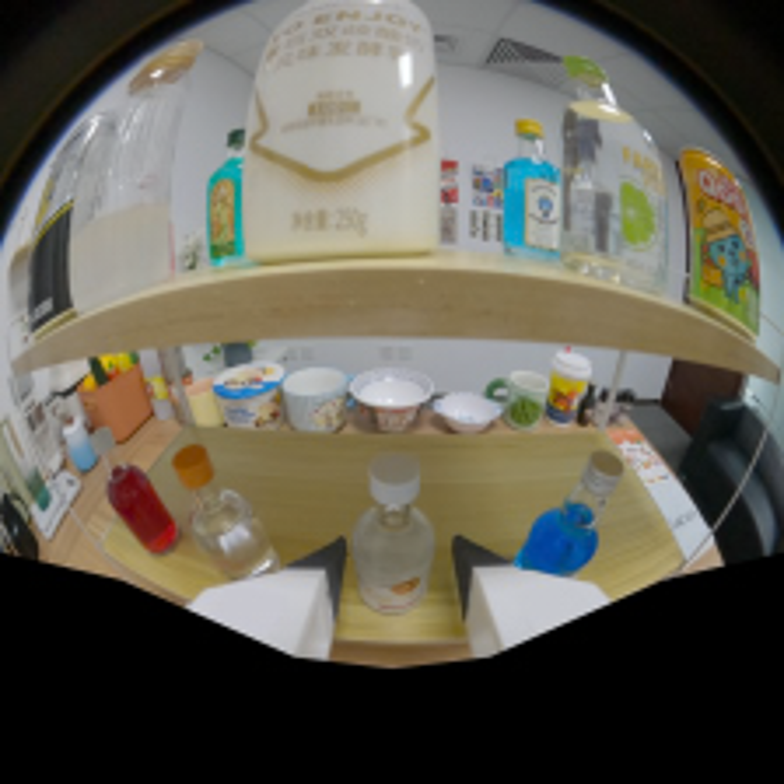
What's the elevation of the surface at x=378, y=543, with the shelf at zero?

Approximately 6.4 centimetres

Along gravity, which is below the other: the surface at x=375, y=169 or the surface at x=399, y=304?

The surface at x=399, y=304

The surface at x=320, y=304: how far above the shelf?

Approximately 16.3 centimetres

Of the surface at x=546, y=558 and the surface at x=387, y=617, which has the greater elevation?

The surface at x=546, y=558

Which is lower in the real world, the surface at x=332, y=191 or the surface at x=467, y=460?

The surface at x=467, y=460

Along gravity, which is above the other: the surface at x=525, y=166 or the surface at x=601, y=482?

The surface at x=525, y=166

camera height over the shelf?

Approximately 17.2 centimetres

